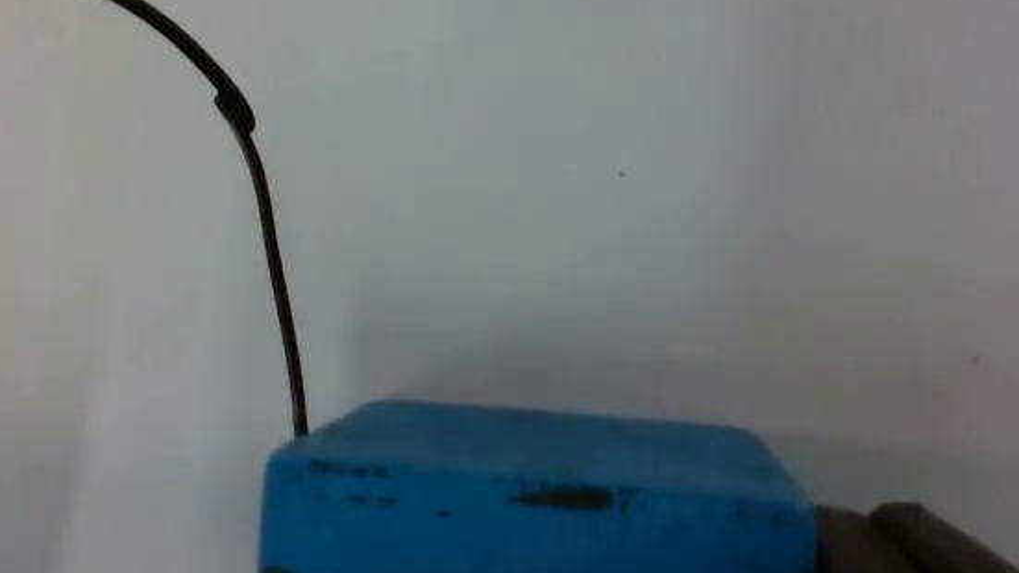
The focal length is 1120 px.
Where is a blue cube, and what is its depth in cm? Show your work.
Location: (533, 568)
Edges: (259, 548), (814, 548)
Apparent size = 814 - 259 = 555 px
True size ≈ 5.1 cm
Distance = focal length × true size / apparent size = 1120 × 5.1 / 555 = 10.3 cm
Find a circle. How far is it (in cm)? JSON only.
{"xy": [254, 161], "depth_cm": 16.3}
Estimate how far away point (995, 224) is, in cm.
14.5
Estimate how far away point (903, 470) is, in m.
0.145
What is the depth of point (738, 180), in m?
0.151
